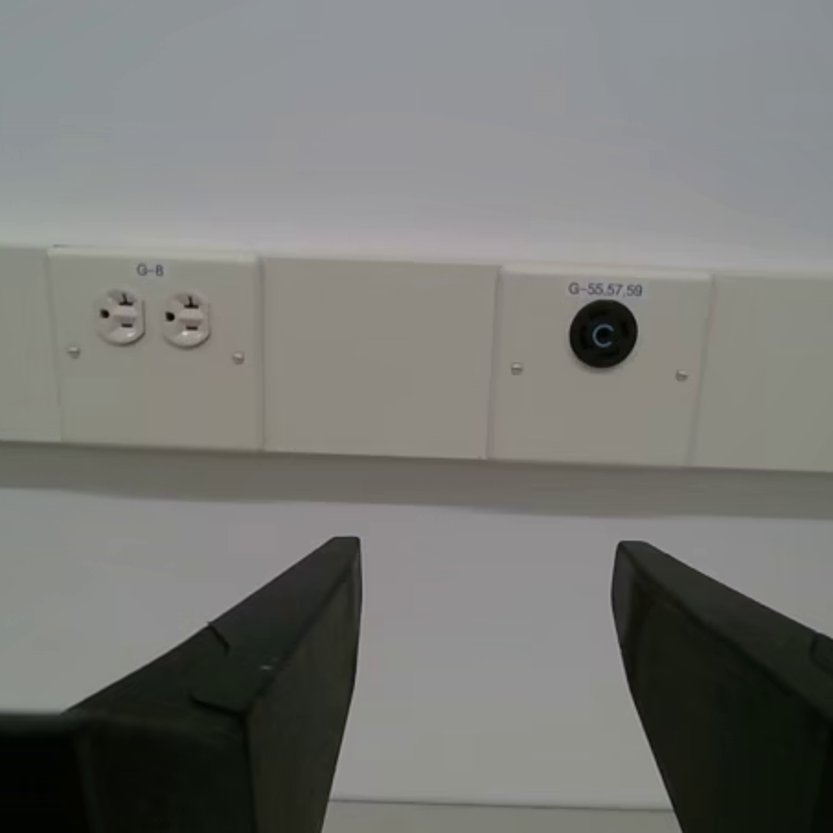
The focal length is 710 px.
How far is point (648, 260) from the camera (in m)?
0.468
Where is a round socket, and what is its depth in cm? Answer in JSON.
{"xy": [604, 330], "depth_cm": 43.8}
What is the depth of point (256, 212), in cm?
45.6
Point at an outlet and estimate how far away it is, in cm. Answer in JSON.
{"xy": [116, 311], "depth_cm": 43.0}
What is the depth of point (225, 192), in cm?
45.3
